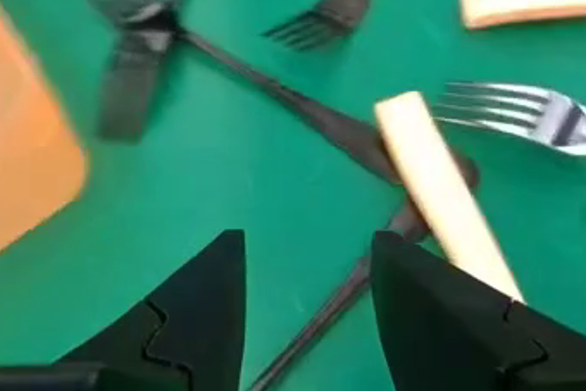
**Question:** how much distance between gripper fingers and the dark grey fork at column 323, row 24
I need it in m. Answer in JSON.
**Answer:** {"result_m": 0.180}

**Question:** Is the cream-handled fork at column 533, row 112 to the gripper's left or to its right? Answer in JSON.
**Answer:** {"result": "right"}

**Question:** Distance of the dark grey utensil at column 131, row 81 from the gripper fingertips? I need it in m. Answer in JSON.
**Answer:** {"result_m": 0.180}

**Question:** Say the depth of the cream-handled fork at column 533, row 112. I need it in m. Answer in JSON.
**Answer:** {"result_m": 0.210}

